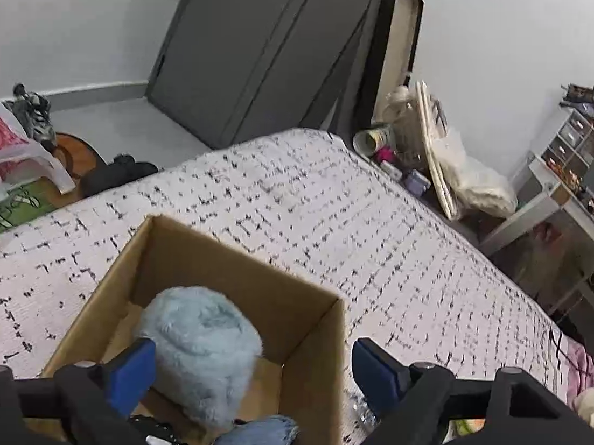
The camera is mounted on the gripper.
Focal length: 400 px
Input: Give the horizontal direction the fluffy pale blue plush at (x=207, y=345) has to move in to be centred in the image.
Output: right
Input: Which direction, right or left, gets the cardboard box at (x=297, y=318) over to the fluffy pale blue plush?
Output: left
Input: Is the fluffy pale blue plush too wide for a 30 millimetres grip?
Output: yes
